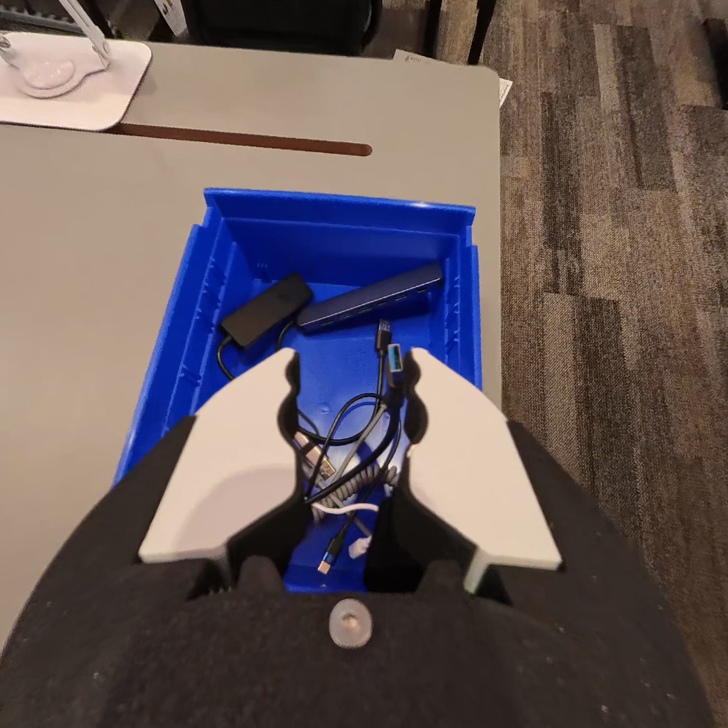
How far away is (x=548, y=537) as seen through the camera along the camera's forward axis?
0.065 meters

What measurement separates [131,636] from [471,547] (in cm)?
5.4

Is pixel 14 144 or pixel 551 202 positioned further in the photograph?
pixel 551 202

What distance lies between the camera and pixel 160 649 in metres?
0.043

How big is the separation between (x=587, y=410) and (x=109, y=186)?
1.240m

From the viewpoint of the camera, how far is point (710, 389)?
1.125 m

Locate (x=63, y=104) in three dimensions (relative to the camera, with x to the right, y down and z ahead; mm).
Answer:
(-383, -329, 453)

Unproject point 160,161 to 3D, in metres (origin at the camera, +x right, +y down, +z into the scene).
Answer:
(-0.244, -0.241, 0.426)

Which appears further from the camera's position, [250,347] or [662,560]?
[662,560]

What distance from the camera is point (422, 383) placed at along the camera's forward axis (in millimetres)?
107

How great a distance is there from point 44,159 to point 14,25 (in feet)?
7.593

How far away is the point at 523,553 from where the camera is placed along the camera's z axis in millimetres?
62

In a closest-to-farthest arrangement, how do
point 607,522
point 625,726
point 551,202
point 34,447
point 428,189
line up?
1. point 625,726
2. point 607,522
3. point 34,447
4. point 428,189
5. point 551,202

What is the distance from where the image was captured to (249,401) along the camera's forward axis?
9.6 cm

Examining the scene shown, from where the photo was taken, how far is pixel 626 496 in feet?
3.300

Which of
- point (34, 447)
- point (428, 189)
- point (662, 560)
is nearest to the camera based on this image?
point (34, 447)

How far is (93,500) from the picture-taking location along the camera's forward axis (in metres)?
0.288

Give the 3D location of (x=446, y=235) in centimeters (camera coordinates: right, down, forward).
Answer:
(6.7, -10.5, 29.9)

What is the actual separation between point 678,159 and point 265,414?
2029 mm

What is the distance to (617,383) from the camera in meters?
1.128

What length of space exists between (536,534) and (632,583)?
0.049 feet

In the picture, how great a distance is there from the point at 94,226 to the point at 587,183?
1.636m

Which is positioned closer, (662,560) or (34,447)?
(34,447)
